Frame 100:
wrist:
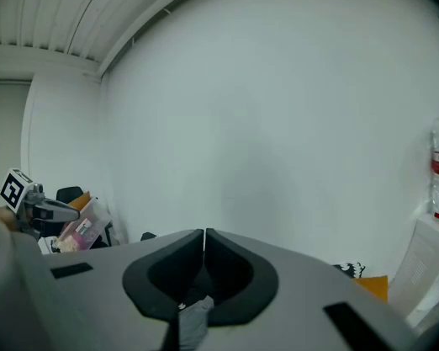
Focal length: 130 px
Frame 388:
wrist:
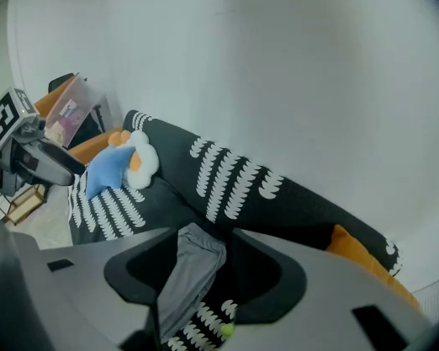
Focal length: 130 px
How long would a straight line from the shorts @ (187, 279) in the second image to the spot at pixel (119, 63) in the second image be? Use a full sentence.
The shorts @ (187, 279) in the second image and the spot at pixel (119, 63) in the second image are 138.7 cm apart.

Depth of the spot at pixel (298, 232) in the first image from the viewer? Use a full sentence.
Seen from the camera, the spot at pixel (298, 232) in the first image lies at a depth of 53.5 cm.

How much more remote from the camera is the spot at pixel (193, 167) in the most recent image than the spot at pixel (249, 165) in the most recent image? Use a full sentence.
The additional distance from the camera to the spot at pixel (193, 167) in the most recent image, beyond the spot at pixel (249, 165) in the most recent image, is 9.4 cm.

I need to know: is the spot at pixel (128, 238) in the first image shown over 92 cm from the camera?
yes

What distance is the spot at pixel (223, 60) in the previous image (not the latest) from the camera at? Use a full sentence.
Judging by eye, the spot at pixel (223, 60) in the previous image (not the latest) is 55.3 cm from the camera.

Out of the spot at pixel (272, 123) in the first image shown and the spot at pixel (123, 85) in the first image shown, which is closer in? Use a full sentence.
Between the spot at pixel (272, 123) in the first image shown and the spot at pixel (123, 85) in the first image shown, the one that comes first in depth is the spot at pixel (272, 123) in the first image shown.

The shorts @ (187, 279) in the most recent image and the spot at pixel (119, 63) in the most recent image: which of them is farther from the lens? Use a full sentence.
From the camera's viewpoint, the farther of the shorts @ (187, 279) in the most recent image and the spot at pixel (119, 63) in the most recent image is the spot at pixel (119, 63) in the most recent image.

